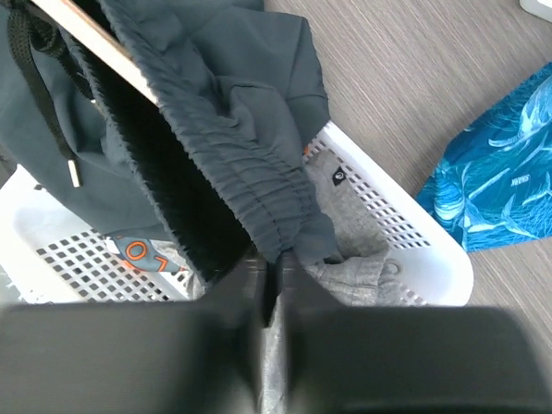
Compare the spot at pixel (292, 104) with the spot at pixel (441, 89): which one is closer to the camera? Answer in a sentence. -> The closer one is the spot at pixel (292, 104).
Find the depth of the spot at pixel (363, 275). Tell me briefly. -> Looks like 28.0 centimetres.
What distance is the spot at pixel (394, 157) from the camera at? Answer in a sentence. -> The camera is 40.0 centimetres from the spot at pixel (394, 157).
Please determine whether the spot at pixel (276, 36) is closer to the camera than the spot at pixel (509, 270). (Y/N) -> Y
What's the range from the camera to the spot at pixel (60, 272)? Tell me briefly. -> Estimated at 31.5 centimetres.
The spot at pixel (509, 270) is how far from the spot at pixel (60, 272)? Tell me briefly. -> About 46.0 centimetres.
